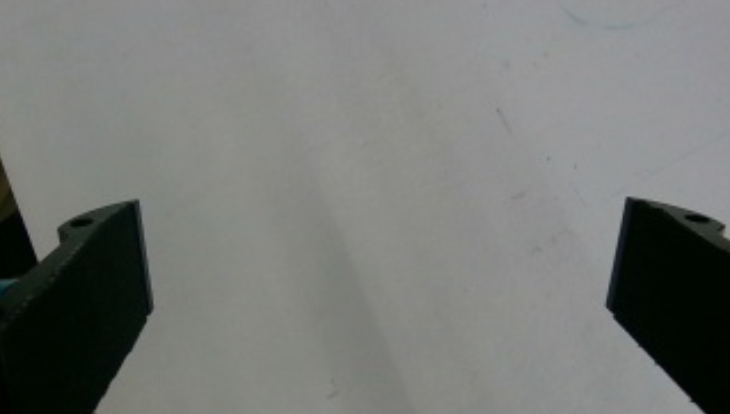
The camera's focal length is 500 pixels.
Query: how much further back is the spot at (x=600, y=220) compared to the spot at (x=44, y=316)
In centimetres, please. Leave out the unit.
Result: 18.6
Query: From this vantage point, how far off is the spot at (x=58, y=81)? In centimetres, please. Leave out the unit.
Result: 24.2
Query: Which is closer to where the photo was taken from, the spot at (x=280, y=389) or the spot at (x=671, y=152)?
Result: spot at (x=280, y=389)
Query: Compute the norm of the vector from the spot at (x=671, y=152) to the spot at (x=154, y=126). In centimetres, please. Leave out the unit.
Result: 25.9
